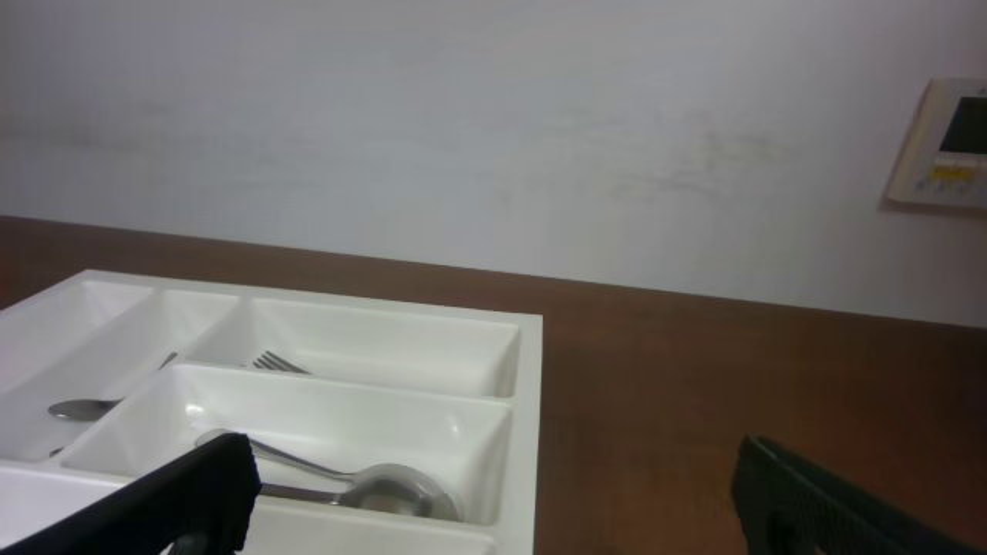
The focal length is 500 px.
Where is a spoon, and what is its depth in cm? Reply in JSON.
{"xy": [392, 487], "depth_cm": 31.0}
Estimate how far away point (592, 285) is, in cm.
62.8
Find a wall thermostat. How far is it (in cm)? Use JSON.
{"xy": [941, 171], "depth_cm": 51.7}
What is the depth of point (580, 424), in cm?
39.1
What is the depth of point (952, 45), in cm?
48.1
